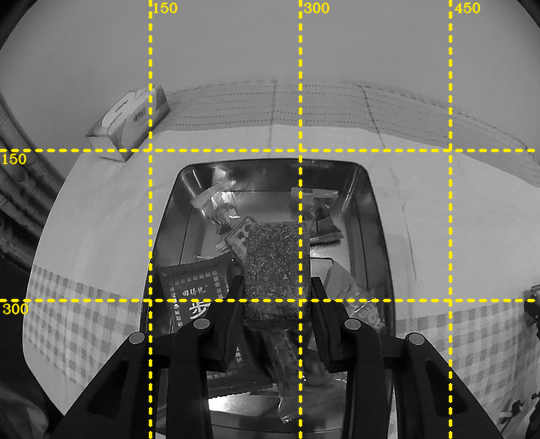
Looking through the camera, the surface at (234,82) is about 0.367 m away.
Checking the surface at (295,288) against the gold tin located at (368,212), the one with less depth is the surface at (295,288).
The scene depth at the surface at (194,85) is 0.372 m.
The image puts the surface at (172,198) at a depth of 0.183 m.
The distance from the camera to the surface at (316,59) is 0.311 m.
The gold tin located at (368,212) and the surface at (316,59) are 0.312 m apart.
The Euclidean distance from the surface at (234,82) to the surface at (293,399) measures 0.476 m.
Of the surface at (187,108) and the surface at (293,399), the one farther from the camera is the surface at (187,108).
